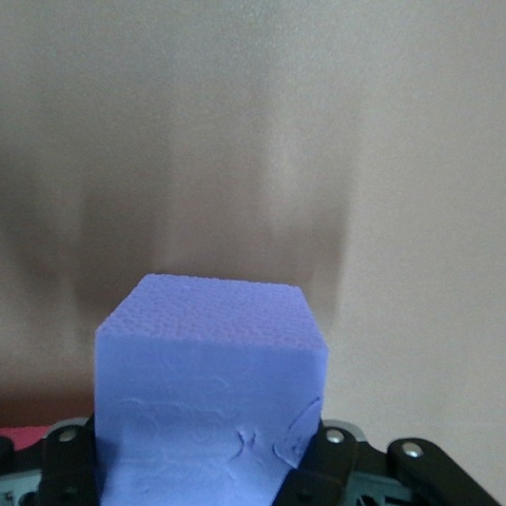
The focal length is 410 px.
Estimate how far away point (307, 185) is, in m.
0.156
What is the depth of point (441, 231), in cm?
16.4
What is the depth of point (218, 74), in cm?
14.5
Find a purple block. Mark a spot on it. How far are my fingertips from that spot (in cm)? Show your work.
Where the fingertips would meet: pixel (211, 411), depth ~ 16.4 cm
Purple block: pixel (211, 366), depth ~ 10.4 cm
Forward = object depth - fingertip depth = 10.4 - 16.4 = -6.0 cm
Right of the fingertips ~ 0.4 cm
Down from the fingertips ~ -3.4 cm
Straight-line distance = sqrt(forward**2 + right**2 + down**2) = sqrt((-6.0)**2 + 0.4**2 + (-3.4)**2) = 6.9 cm
